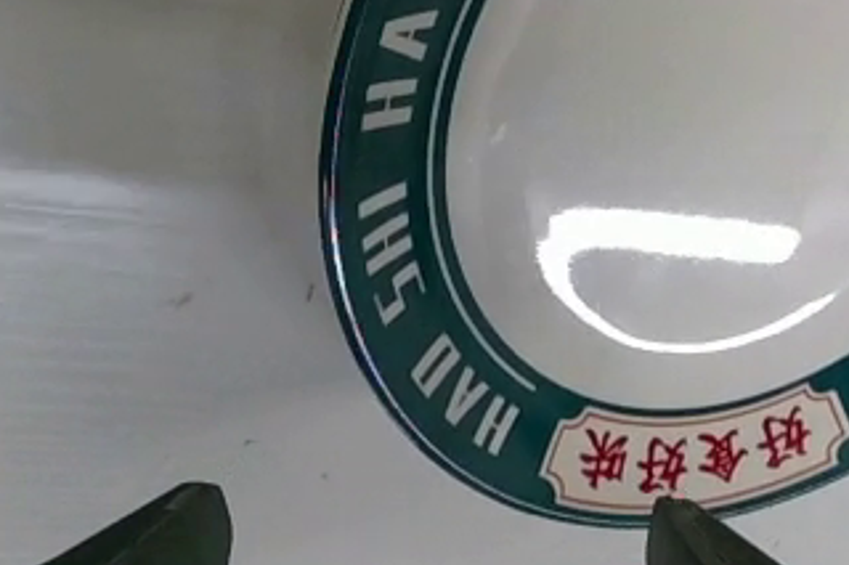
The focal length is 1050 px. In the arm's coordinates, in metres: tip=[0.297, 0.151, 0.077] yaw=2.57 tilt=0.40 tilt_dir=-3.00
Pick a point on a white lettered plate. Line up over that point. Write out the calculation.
White lettered plate: pixel (770, 75)
Spot straight below the gripper: (366, 358)
Gap right in the image ≈ 0.086 m
Gap up in the image ≈ 0.034 m
Image right, in the arm's axes = (cos(yaw), sin(yaw)) = (cos(2.57), sin(2.57)) = (-0.841, 0.541)
Image up, in the arm's axes = (-sin(yaw), cos(yaw)) = (-0.541, -0.841)
Move = gap right * image right + gap up * image up = 0.086 * (-0.841, 0.541) + 0.034 * (-0.541, -0.841) = (-0.091, 0.018) m
New position = tip + move = (0.297, 0.151) + (-0.091, 0.018) = (0.206, 0.169) m
Distance to move = sqrt((-0.091)^2 + 0.018^2) = 0.093 m
Lined up to begin with (within 0.02 m)? 0.093 >= 0.02, so no
